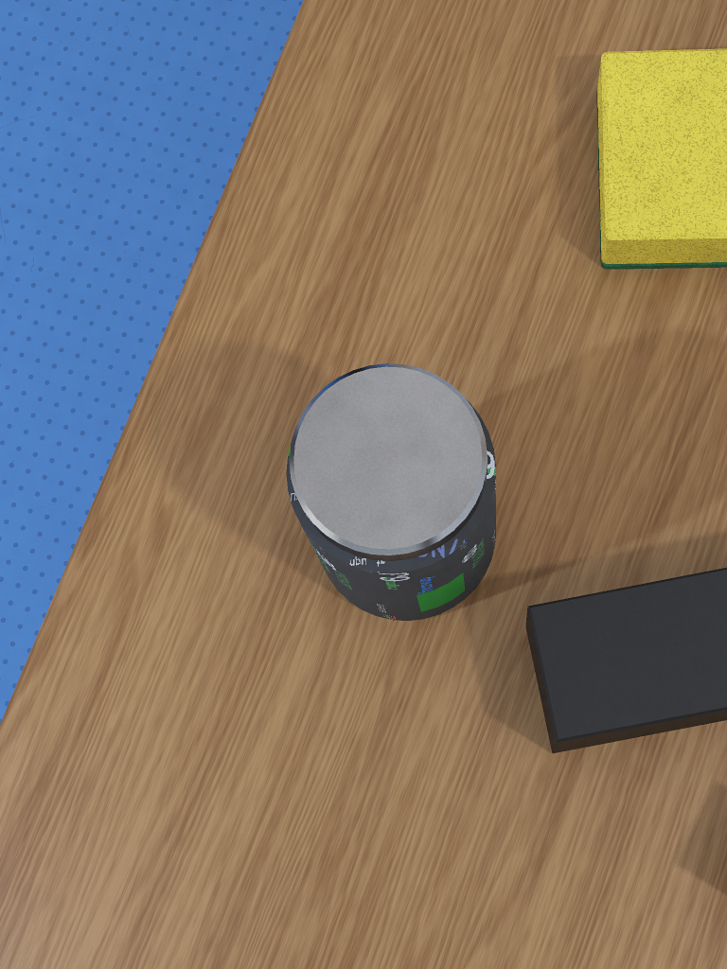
distance camera the sponge at pixel (663, 159)
Report lengths in centimeters. No need to be exact. Digits only. 78
The surface at (419, 848) and the jar at pixel (396, 490): which is further from the camera? surface at (419, 848)
How far is the jar at pixel (396, 490) from the sponge at pixel (663, 159) in centimeters? No need to be exact. Digits only. 24
please estimate depth for the surface at (193, 698)
Report lengths in centimeters. No need to be exact. Digits only. 78
Camera-to-surface at (372, 116) range in centimeters? No need to be exact. Digits only. 84
In terms of distance from the camera, does the surface at (341, 569) exceed the surface at (316, 185)? no
